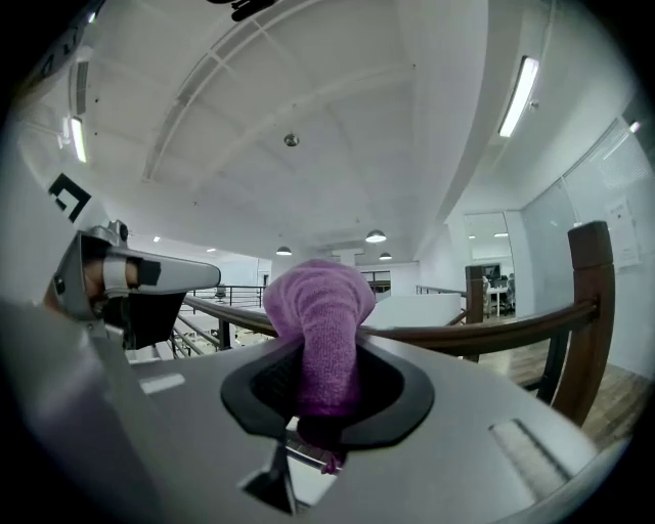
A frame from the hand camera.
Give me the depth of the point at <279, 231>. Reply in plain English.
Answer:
The point at <279, 231> is at a depth of 642 centimeters.
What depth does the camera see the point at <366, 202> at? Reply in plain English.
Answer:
The point at <366, 202> is at a depth of 426 centimeters.
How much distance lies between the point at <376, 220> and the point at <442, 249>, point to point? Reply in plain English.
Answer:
Measured in 3D, the distance from the point at <376, 220> to the point at <442, 249> is 281 centimeters.
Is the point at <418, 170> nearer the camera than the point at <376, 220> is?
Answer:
Yes.
